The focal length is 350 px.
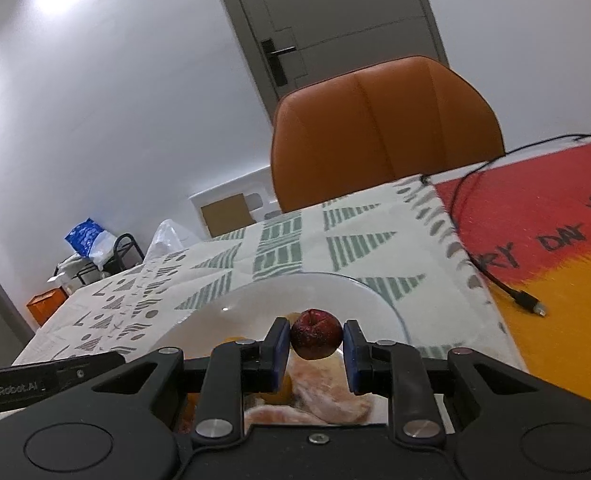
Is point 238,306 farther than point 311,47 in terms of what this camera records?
No

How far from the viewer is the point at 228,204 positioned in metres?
1.740

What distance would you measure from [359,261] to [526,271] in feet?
0.504

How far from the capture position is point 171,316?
370 mm

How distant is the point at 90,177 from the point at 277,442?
2.117 m

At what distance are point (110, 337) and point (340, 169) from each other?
0.509 meters

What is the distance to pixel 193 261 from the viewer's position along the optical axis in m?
0.484

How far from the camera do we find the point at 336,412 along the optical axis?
0.175 m

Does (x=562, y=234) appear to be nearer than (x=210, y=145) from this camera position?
Yes

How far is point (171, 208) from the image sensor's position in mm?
1822

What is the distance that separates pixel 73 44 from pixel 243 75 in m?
1.025

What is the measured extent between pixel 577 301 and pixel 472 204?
185 millimetres

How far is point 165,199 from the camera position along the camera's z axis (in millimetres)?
1803

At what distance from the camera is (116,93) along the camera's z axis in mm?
1549

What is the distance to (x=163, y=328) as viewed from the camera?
0.354 m

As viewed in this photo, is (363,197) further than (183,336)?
Yes

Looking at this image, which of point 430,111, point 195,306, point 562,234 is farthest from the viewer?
point 430,111

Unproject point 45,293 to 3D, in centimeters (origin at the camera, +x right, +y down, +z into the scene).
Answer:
(-186.8, 38.7, 212.5)

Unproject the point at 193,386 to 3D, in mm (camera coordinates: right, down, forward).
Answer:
(-28, 39, 87)

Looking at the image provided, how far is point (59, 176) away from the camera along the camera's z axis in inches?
69.77

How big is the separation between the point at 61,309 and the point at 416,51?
1627mm

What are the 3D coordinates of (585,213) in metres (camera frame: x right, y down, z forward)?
(0.277, -0.026, 0.255)

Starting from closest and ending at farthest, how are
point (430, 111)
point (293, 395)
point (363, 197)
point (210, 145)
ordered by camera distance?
point (293, 395), point (363, 197), point (430, 111), point (210, 145)
